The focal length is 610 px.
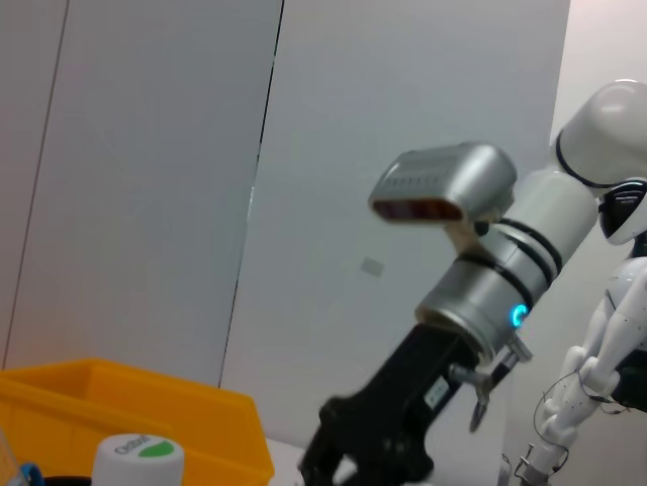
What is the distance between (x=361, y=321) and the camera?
86.9 centimetres

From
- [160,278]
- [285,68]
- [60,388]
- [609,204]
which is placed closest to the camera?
[60,388]

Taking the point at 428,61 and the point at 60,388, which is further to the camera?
the point at 428,61

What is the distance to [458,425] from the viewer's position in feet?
2.690

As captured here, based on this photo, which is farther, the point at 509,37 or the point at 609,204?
the point at 609,204

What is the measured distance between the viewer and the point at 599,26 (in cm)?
246.2

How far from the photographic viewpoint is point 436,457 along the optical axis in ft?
2.700

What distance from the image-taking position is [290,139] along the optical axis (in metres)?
0.919

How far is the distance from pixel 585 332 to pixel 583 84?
97.8 centimetres

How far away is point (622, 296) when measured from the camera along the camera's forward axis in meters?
1.954

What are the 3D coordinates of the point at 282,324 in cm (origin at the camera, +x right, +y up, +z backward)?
(-5.1, -11.6, -90.4)

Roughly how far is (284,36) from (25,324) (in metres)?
0.585

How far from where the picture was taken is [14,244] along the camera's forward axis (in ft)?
1.665

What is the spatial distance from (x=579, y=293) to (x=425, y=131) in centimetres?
182.7

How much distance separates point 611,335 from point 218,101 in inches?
61.11

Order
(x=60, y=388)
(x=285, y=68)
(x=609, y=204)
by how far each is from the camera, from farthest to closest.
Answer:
(x=609, y=204)
(x=285, y=68)
(x=60, y=388)

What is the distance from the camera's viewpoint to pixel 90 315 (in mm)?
612

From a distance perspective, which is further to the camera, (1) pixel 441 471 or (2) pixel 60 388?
(1) pixel 441 471

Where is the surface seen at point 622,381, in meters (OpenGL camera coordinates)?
(0.936, -0.416, -1.911)

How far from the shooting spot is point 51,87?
524 mm

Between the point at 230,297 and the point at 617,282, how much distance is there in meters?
1.545

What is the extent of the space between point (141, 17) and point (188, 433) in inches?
16.25

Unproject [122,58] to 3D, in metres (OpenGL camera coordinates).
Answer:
(-0.190, 0.183, -0.607)
